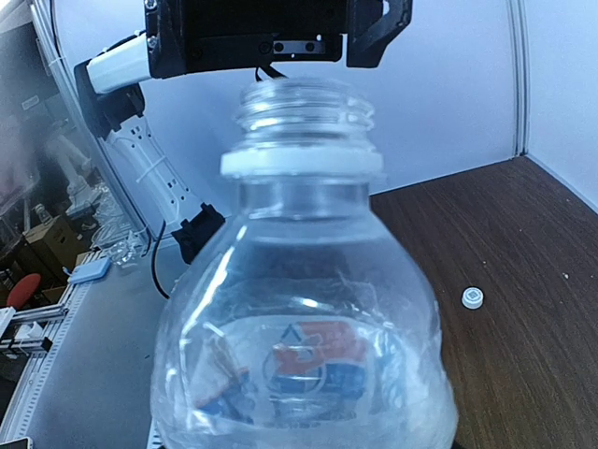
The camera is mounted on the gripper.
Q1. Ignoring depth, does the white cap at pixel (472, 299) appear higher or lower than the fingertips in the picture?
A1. higher

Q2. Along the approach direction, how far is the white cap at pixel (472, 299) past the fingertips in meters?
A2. 0.254

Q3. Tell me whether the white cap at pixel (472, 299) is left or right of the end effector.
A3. right

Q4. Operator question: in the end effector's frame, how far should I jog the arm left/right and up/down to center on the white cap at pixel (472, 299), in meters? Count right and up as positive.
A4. [0.233, -0.169]

